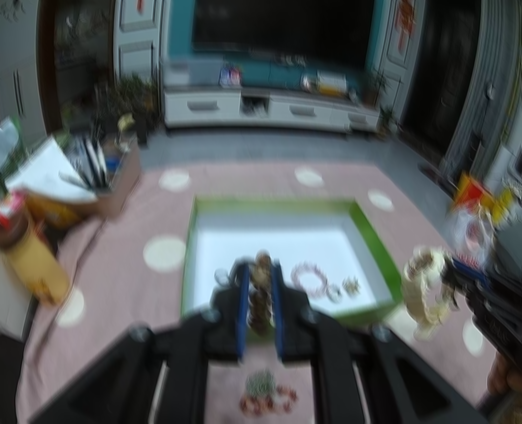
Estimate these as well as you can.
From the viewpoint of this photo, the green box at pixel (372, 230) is 33.8cm away.
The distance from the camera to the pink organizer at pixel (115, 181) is 35.8cm.
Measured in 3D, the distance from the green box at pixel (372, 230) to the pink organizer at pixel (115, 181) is 44.8cm.
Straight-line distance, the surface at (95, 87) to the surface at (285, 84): 292.4cm.
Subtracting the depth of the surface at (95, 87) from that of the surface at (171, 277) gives -219.9cm.
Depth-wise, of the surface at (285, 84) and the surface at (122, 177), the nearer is the surface at (122, 177).
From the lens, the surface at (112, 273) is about 29.5cm away.
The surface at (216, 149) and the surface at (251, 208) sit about 135.1cm from each other.
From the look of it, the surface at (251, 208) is 37.0cm from the camera.
